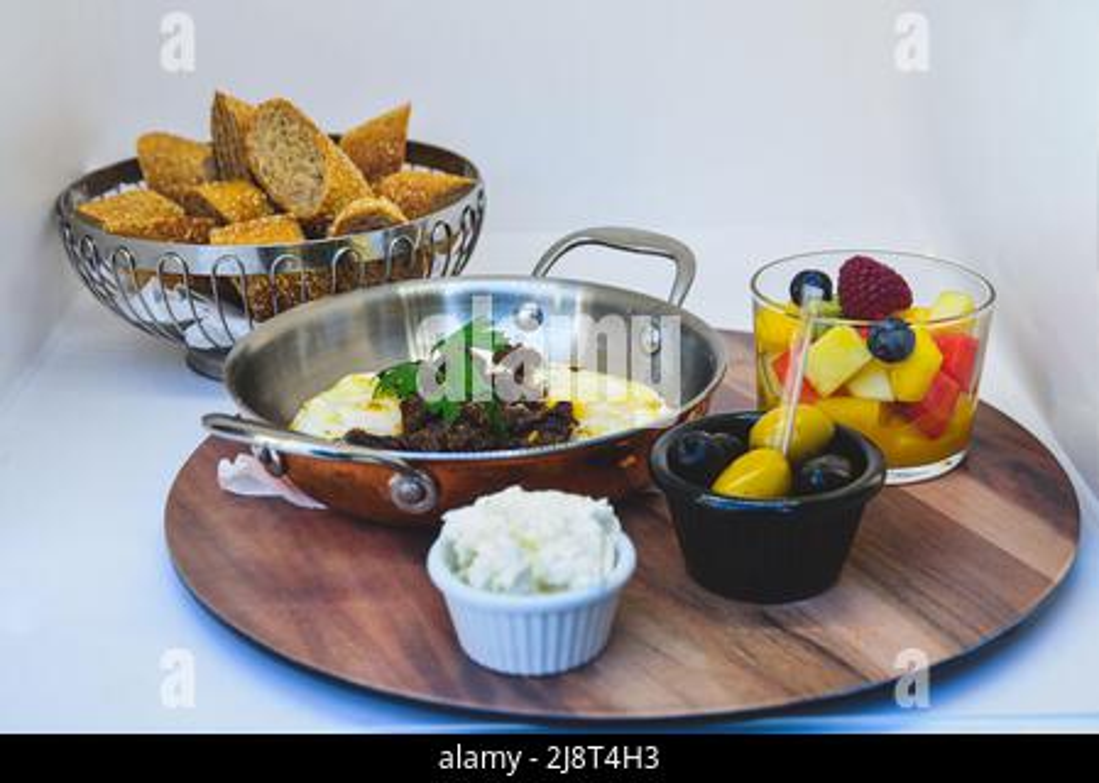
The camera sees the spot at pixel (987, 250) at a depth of 121.2 centimetres.
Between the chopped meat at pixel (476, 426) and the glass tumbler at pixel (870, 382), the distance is 15.9 centimetres.
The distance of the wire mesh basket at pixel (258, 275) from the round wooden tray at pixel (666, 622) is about 30.1 centimetres.
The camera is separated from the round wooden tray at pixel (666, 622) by 91.1 centimetres.
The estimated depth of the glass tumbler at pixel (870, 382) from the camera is 99.0 centimetres.
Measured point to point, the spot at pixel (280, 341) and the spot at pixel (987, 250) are 36.2 centimetres apart.
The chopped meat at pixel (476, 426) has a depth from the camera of 99.8 centimetres.
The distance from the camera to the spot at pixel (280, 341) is 107.3 centimetres.
